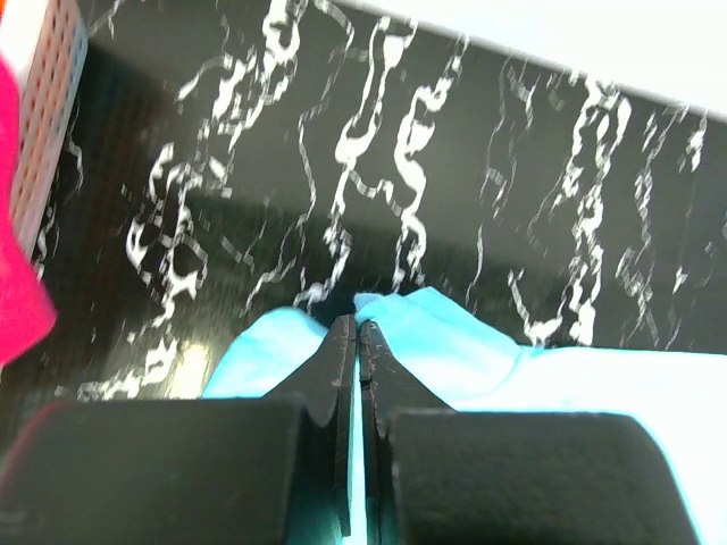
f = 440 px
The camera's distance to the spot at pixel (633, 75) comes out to 31.1 cm.
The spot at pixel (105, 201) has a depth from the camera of 27.4 cm.
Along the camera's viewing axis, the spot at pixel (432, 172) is 30.4 cm out.
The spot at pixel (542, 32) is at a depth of 28.6 cm.
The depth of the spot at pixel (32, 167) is 23.0 cm.
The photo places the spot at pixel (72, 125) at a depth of 27.2 cm.
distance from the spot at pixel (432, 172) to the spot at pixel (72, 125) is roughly 23.1 cm
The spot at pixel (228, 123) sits 28.6 cm from the camera.
